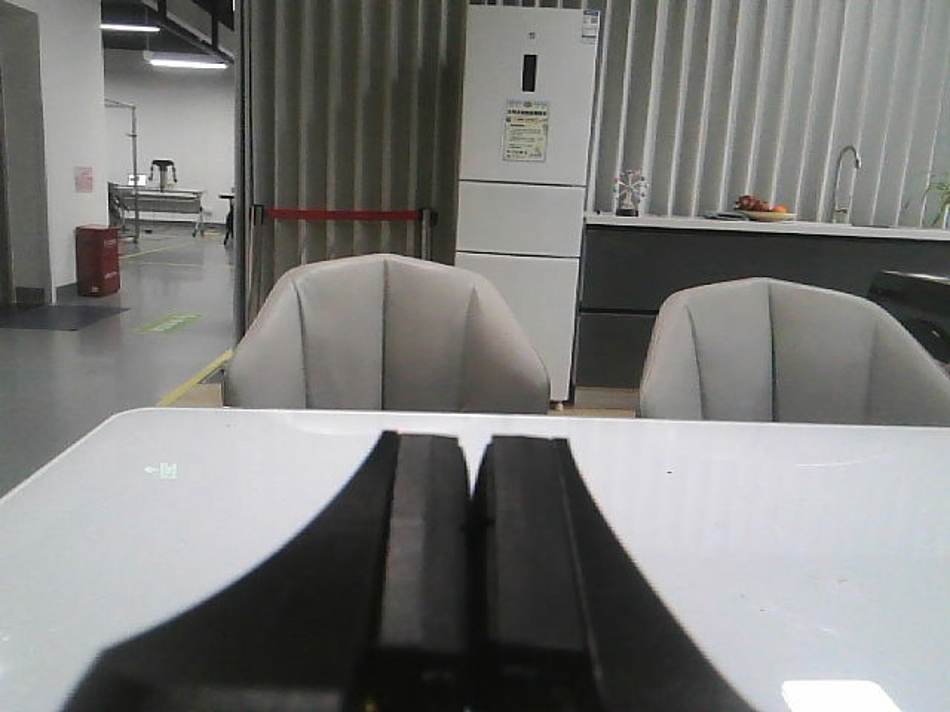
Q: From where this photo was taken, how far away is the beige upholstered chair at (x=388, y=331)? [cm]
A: It's about 122.1 centimetres away.
